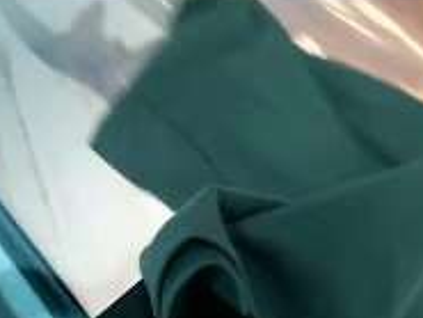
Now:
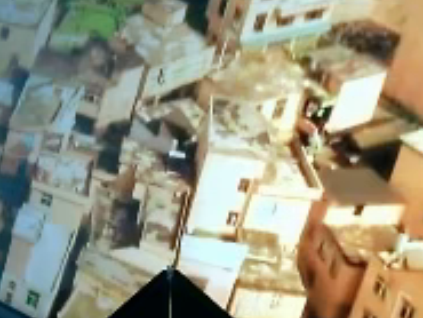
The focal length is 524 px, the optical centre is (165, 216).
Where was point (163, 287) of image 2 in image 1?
on the gripper
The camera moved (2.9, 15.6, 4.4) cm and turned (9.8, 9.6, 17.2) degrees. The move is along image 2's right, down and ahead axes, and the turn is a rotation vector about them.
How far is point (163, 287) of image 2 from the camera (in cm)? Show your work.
Match in image 1: it moves with the camera, so can't triangulate
Depth ≈ 17.7 cm
